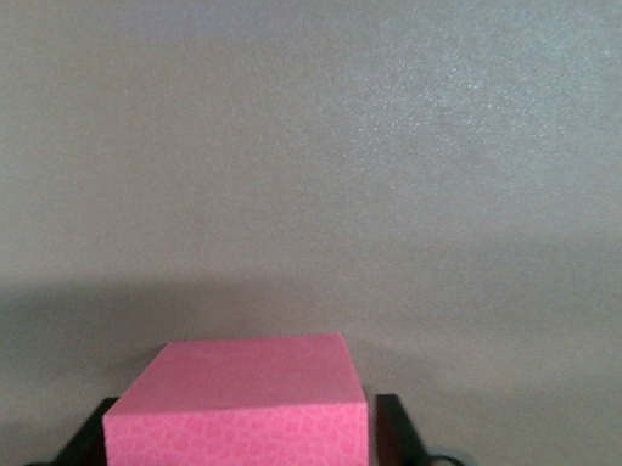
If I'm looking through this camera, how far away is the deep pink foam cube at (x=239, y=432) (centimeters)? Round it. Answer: 11 cm
